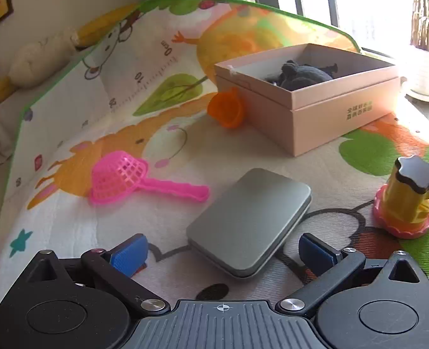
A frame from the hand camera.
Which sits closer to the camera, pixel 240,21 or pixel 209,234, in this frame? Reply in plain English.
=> Pixel 209,234 is closer to the camera.
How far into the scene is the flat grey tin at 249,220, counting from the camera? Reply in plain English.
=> About 6.1 inches from the camera.
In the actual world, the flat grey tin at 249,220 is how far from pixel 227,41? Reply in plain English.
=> Around 17.6 inches.
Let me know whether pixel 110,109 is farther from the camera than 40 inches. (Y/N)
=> N.
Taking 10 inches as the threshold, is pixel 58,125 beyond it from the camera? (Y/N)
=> Y.
